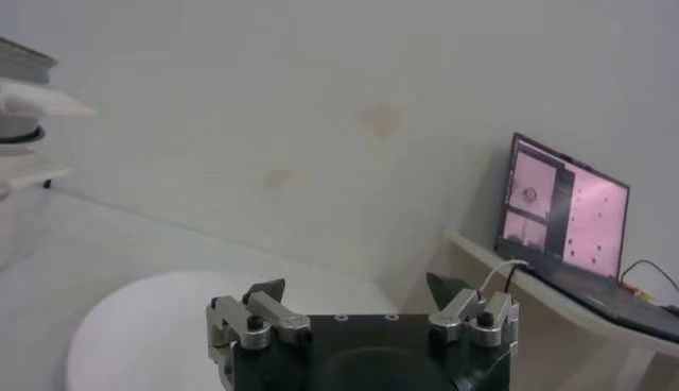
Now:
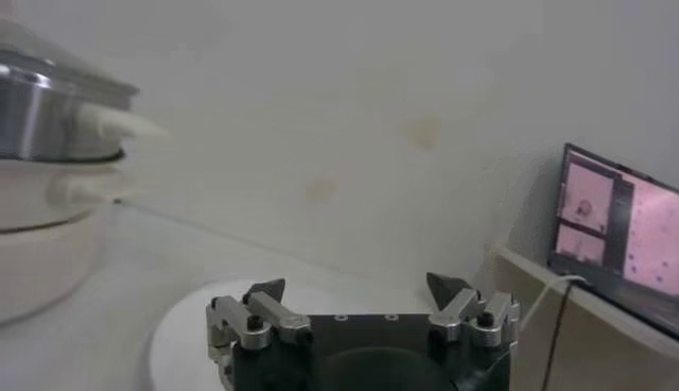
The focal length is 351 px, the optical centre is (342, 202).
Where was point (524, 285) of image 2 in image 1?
[473, 269]
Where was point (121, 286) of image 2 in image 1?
[43, 280]
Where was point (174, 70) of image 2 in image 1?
[110, 45]
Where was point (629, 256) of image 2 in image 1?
[568, 241]
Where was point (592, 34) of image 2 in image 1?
[539, 27]
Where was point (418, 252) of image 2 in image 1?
[373, 239]
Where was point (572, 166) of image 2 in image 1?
[520, 155]
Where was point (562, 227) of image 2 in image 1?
[509, 214]
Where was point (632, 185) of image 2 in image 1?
[573, 174]
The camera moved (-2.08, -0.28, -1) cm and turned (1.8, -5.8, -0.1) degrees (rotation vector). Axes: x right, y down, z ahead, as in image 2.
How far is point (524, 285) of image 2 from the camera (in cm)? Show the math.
Same point in image 1: (473, 269)
Lens distortion: small
With the camera's turn undone = (473, 269) rotated by (-1.8, 5.8, 0.1) degrees = (516, 284)
Shift in x = 516 − 524 = -8 px, too small to triangulate
Estimated depth ≈ 65.2 cm
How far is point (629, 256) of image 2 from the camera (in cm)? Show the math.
Same point in image 1: (568, 241)
Lens distortion: small
With the camera's turn undone = (568, 241) rotated by (-1.8, 5.8, 0.1) degrees = (623, 256)
Shift in x = 623 − 629 = -6 px, too small to triangulate
Estimated depth ≈ 70.7 cm
